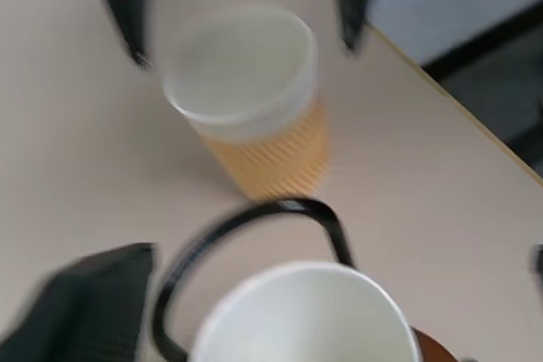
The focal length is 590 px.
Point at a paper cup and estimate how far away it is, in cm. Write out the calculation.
Position in the image: (277, 131)
Edges: (182, 113), (319, 94)
Size in the image = √((319 - 182)² + (113 - 94)²) = 138 px
Actual size ≈ 6.3 cm
Depth = focal length × actual size / size in the image = 590 × 6.3 / 138 = 26.9 cm
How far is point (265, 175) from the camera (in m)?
0.298
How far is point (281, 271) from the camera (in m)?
0.189
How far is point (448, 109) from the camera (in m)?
0.329
